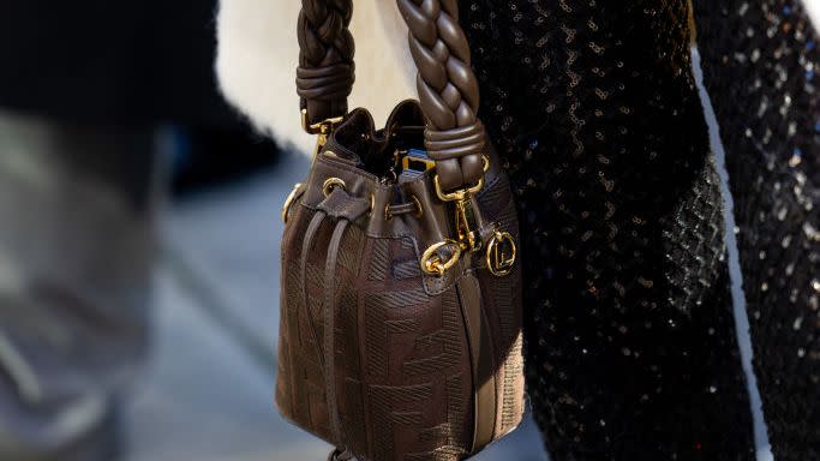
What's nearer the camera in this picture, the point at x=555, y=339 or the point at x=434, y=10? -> The closer one is the point at x=434, y=10.
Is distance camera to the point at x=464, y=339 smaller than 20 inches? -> No.
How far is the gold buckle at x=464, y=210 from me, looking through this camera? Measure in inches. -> Looks like 32.5 inches.
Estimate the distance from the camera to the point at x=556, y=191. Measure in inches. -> Close to 34.3 inches.
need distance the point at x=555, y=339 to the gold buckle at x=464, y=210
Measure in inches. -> Approximately 4.7 inches.
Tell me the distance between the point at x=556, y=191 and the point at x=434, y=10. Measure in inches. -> Approximately 5.7 inches.
